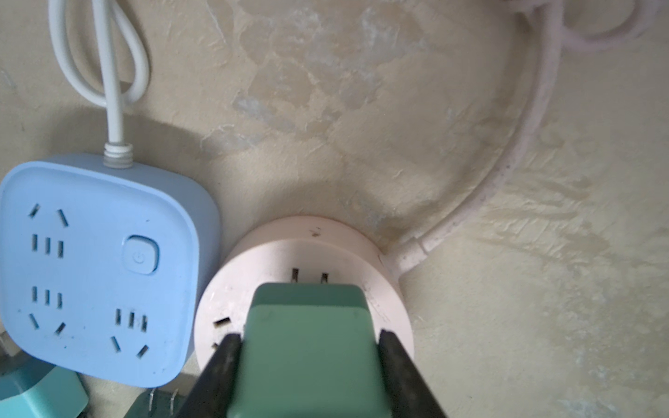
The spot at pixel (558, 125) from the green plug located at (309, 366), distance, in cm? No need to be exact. 14 cm
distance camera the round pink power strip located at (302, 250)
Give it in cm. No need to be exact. 13 cm
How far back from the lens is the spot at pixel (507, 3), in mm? 121 mm
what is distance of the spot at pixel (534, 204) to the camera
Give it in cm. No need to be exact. 16 cm
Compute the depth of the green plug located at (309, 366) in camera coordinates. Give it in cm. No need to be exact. 8 cm
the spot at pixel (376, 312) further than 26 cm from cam nope
